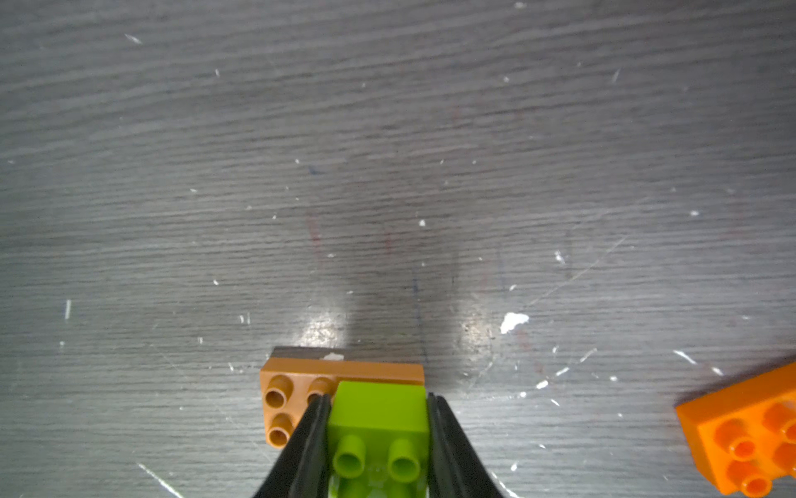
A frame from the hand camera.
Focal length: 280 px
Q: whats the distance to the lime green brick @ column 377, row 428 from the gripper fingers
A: Approximately 18 millimetres.
